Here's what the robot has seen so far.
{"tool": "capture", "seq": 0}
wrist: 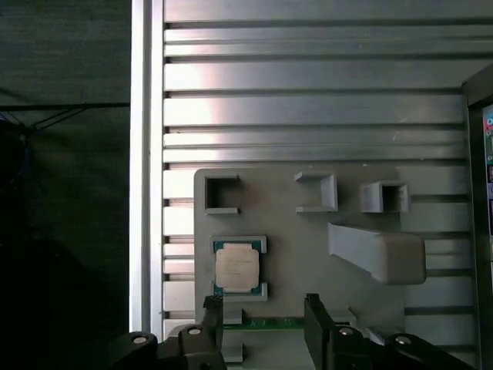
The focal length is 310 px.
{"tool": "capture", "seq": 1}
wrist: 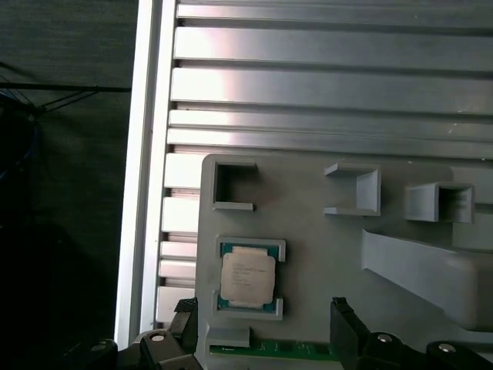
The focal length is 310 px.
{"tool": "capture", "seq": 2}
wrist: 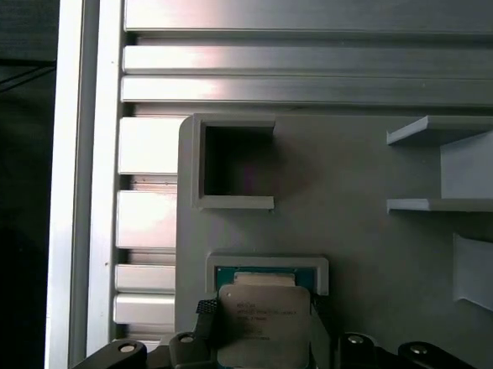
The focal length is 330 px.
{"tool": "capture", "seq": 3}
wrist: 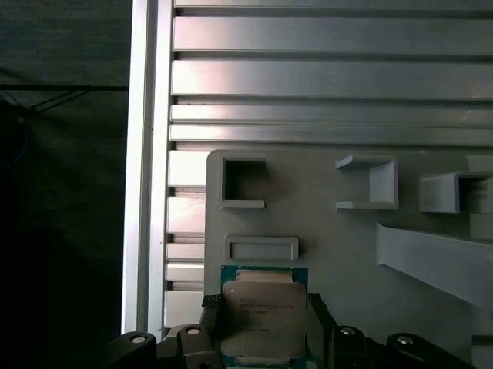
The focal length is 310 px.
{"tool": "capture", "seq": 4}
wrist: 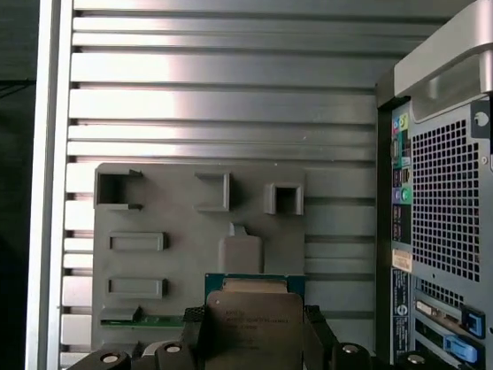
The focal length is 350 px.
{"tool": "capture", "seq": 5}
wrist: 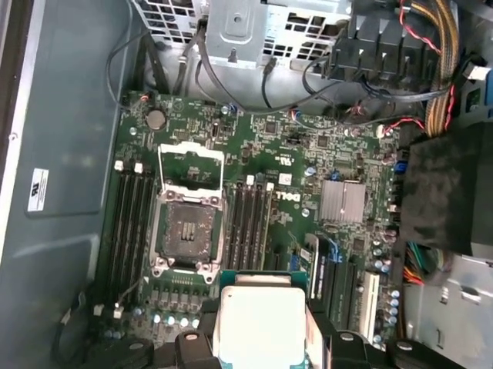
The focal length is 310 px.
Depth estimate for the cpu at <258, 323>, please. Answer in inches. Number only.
5.7
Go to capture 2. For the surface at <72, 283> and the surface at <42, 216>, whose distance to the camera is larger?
surface at <42, 216>
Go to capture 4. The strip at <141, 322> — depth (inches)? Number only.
13.2
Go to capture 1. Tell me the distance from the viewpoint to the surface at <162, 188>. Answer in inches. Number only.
10.9
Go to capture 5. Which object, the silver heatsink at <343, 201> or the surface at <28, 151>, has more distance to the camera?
silver heatsink at <343, 201>
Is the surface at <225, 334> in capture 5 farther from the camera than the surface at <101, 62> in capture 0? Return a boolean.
False
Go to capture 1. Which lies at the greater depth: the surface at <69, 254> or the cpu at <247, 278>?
surface at <69, 254>
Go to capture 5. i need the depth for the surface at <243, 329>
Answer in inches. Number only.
5.7
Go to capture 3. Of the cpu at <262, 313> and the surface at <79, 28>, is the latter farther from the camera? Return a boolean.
True
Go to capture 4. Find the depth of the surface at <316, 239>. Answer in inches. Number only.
14.7
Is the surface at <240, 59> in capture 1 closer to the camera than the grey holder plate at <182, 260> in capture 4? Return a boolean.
True
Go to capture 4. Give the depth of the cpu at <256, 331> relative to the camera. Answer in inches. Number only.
6.0
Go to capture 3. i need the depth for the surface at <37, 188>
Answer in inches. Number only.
43.9
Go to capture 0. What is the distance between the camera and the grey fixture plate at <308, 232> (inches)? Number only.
12.7
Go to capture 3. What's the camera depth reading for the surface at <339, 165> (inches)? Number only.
9.6
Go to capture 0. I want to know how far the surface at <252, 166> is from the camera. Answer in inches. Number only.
13.1
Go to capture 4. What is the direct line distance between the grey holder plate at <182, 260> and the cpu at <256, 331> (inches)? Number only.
8.6
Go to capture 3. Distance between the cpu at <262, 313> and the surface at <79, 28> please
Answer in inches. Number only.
54.0
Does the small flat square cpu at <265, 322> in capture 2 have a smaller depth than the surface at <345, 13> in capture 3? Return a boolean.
True
